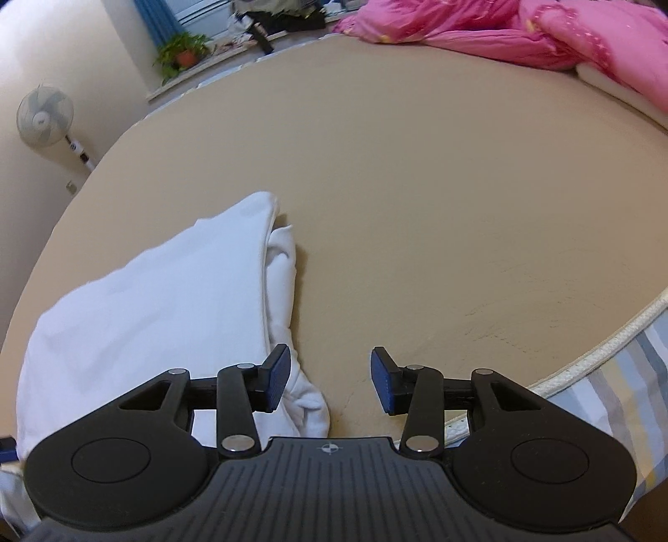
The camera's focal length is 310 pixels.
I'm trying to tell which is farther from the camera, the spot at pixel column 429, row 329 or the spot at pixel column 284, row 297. The spot at pixel column 284, row 297.
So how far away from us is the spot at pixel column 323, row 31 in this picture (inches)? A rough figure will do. 57 inches.
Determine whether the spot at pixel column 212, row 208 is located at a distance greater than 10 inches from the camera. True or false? True.
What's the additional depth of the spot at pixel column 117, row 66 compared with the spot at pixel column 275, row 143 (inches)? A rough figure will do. 31 inches.
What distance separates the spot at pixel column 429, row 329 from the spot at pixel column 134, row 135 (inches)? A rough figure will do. 51 inches.
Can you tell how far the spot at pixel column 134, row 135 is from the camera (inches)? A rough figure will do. 39 inches.
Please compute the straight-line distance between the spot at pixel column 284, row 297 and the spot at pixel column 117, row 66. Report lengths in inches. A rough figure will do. 84 inches.
